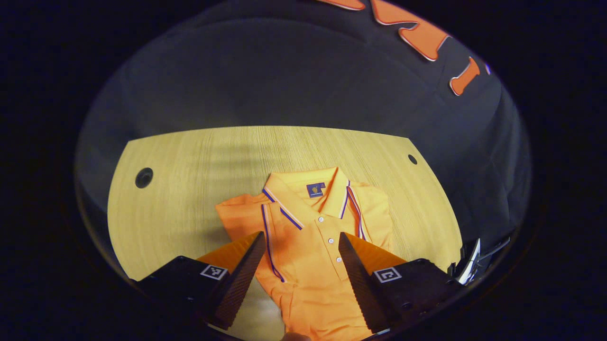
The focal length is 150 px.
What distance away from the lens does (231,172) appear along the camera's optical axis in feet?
0.91

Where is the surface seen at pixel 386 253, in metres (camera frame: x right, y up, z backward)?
(0.069, -0.074, -0.094)

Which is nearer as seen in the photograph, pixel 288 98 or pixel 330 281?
pixel 330 281

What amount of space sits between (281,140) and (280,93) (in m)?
0.13

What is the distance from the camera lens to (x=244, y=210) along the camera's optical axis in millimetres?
236

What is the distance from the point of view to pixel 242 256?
0.312 ft

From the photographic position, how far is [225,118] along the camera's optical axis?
297mm

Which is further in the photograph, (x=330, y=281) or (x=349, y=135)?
(x=349, y=135)

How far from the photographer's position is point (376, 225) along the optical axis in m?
0.27

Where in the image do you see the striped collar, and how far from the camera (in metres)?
(308, 189), 0.296 metres

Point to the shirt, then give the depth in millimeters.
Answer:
[313, 246], 228 millimeters

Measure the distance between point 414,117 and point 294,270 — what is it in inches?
25.06

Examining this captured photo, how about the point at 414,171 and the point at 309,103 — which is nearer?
the point at 309,103

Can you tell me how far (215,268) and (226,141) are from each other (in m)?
0.32

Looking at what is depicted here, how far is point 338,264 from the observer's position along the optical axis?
0.21 m

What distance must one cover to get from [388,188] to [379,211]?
100mm

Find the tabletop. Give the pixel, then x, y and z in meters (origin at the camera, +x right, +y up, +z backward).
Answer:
(189, 161), at (-0.244, 0.031, -0.260)

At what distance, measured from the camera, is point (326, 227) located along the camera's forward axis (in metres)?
0.26

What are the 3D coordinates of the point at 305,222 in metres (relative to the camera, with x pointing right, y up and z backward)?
(0.004, -0.095, -0.251)

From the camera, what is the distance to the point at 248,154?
0.31m
